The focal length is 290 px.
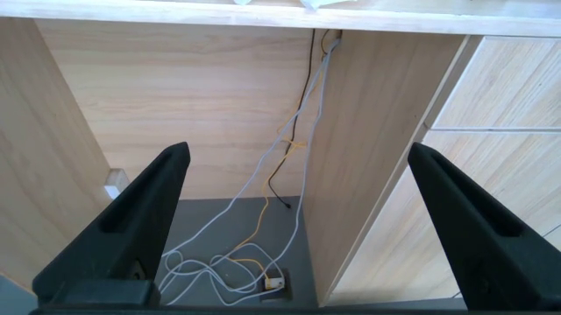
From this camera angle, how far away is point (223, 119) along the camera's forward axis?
934 millimetres

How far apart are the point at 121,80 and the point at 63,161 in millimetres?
267

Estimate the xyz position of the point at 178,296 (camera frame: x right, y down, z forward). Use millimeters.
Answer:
(-340, 438, 978)

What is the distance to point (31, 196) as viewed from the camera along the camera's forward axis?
26.60 inches

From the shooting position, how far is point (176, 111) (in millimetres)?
900

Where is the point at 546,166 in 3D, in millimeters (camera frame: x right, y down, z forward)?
(414, 1, 456)

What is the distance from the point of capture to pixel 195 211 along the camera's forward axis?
1168 mm

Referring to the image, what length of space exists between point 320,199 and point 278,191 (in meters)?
0.312

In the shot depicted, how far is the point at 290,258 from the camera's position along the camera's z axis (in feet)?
3.507

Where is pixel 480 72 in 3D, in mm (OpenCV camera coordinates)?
(223, -104, 324)

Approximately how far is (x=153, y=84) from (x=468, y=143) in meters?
0.779

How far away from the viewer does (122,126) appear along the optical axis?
36.49 inches

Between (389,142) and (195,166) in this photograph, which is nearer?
(389,142)

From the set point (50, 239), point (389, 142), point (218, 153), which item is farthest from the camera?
point (218, 153)

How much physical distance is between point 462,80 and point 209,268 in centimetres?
95.0

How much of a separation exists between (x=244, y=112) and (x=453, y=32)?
0.698 m

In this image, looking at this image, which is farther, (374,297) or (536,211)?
(374,297)

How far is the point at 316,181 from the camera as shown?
3.181ft

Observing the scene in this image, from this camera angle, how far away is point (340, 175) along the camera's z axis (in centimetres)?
72.7

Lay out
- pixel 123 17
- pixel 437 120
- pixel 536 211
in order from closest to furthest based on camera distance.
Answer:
1. pixel 123 17
2. pixel 437 120
3. pixel 536 211

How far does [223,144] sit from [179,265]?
45.2 centimetres

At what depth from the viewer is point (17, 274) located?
0.650 meters

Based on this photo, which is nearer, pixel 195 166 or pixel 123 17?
pixel 123 17
